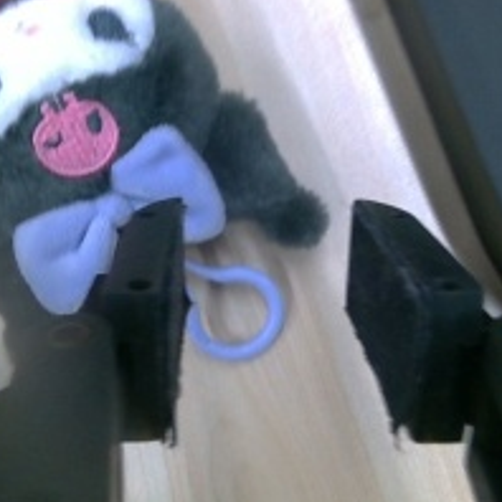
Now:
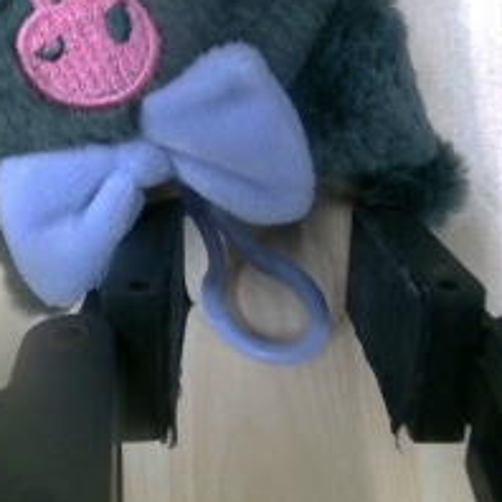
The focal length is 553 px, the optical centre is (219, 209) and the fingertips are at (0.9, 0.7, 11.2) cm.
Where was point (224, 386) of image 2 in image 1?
[200, 388]
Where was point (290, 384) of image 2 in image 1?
[255, 384]
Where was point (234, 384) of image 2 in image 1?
[211, 391]
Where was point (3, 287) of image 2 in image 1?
[2, 338]
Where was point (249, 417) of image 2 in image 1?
[229, 418]
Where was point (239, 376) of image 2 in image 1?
[214, 383]
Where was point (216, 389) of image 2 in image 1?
[193, 391]
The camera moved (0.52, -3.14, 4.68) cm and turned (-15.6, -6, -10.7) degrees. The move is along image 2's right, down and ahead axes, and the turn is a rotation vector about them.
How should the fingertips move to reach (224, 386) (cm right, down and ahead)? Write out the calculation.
Match in image 1: (200, 388)
Lens distortion: small
Without the rotation = (200, 388) rotated by (15.6, 6, 10.7) degrees = (240, 231)
Disparity in y = 231 − 386 = -155 px
Pixels from centre = 231 − 209 = 22 px
Depth = (focal length × move down − pixels from centre × move ahead) / disparity = (553 × (-3.14) − 22 × 4.68) / (-155) = (-1736.42 − 102.96) / (-155) = -1839.38 / (-155) = 11.9 cm
Right of the camera = (x − centre x) × depth / focal length = (224 − 219) × 11.9 / 553 = 0.1 cm
Down from the camera = (y − centre y) × depth / focal length = (386 − 209) × 11.9 / 553 = 3.8 cm
From the fingertips = (right, down, depth) − fingertips = (0.1, 3.8, 11.9) − (0.9, 0.7, 11.2) = (-0.8, 3.1, 0.7) cm
Between the fingers? no
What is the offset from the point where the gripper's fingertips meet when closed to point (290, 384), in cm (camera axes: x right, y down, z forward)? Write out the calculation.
Match in image 1: (255, 384)
Lens distortion: small
Without the rotation = (255, 384) rotated by (15.6, 6, 10.7) degrees = (292, 238)
Disparity in y = 238 − 384 = -146 px
Pixels from centre = 238 − 209 = 29 px
Depth = (focal length × move down − pixels from centre × move ahead) / disparity = (553 × (-3.14) − 29 × 4.68) / (-146) = (-1736.42 − 135.72) / (-146) = -1872.14 / (-146) = 12.8 cm
Right of the camera = (x − centre x) × depth / focal length = (290 − 219) × 12.8 / 553 = 1.6 cm
Down from the camera = (y − centre y) × depth / focal length = (384 − 209) × 12.8 / 553 = 4.1 cm
From the fingertips = (right, down, depth) − fingertips = (1.6, 4.1, 12.8) − (0.9, 0.7, 11.2) = (0.7, 3.4, 1.6) cm
Between the fingers? no
